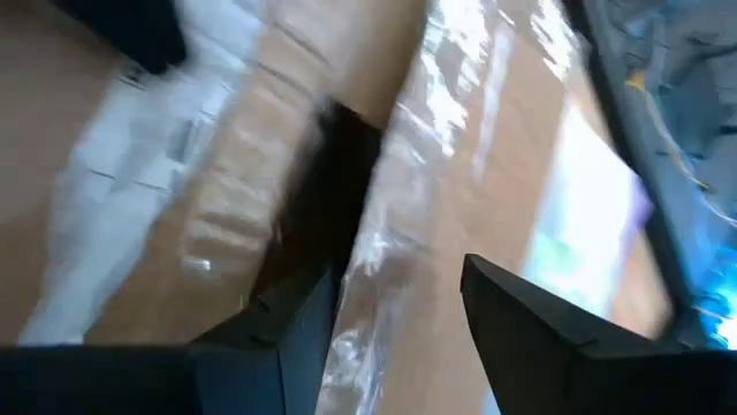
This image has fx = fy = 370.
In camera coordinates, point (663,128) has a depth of 7.0 feet.
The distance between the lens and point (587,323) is 0.2 feet.
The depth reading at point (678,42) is 7.2 feet.
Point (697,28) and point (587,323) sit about 10.4 feet from each other.
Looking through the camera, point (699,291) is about 1.4 feet away.
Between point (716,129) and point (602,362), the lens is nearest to point (602,362).
